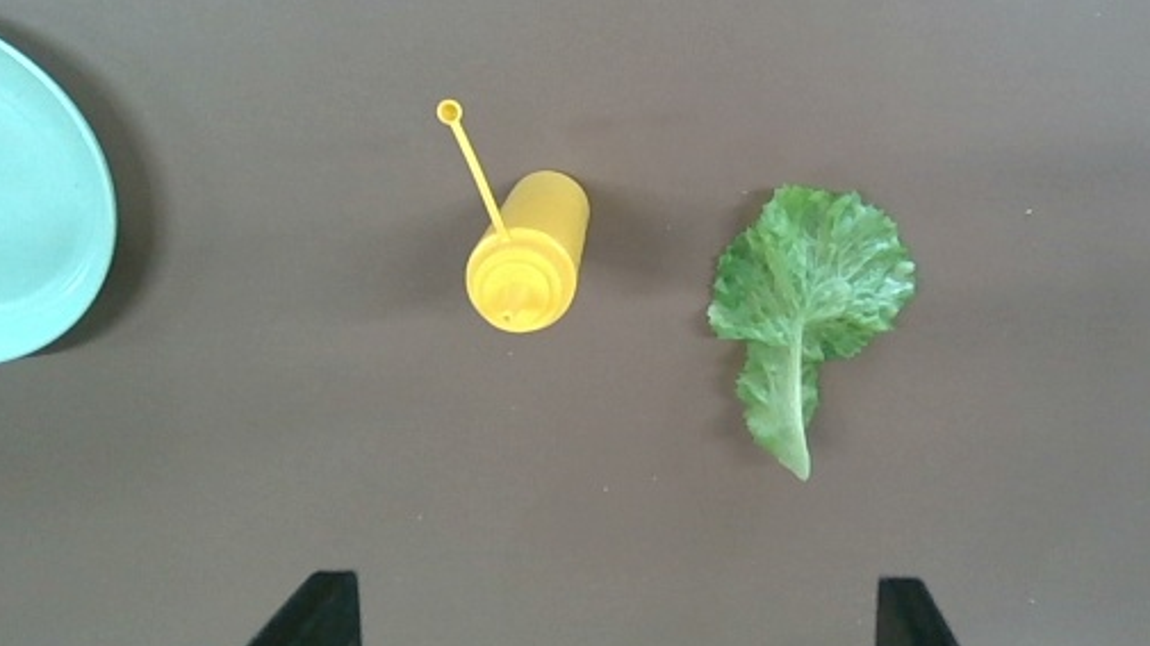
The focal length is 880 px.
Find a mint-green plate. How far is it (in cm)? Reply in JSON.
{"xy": [7, 217], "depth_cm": 49.1}
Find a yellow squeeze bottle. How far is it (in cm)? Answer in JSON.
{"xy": [524, 251], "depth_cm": 36.8}
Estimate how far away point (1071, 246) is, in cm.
53.7
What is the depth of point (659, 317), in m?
0.537
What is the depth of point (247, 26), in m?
0.474
